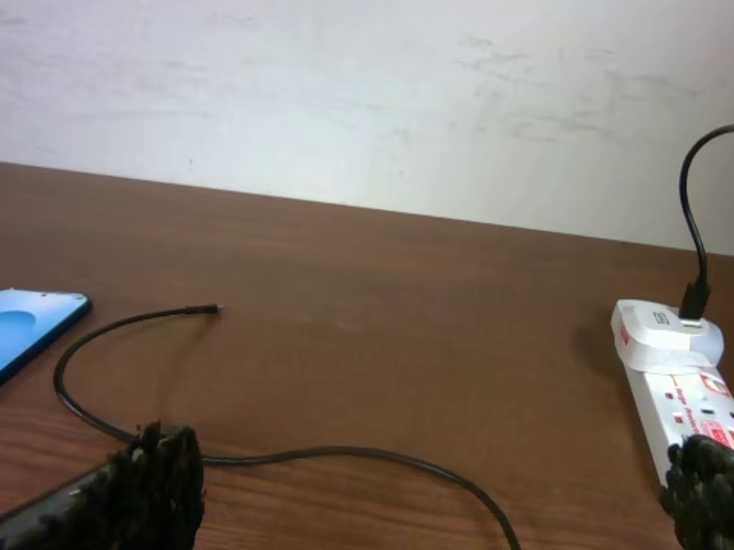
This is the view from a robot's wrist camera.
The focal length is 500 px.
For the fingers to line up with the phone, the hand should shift 315 millimetres to the left.
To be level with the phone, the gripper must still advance 240 millimetres.
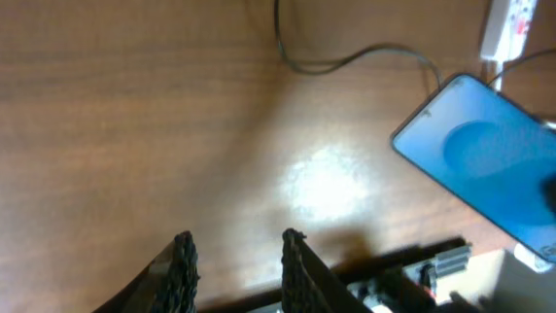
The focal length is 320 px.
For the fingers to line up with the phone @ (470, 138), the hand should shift 166 millimetres to the right.
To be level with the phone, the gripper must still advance 136 millimetres.
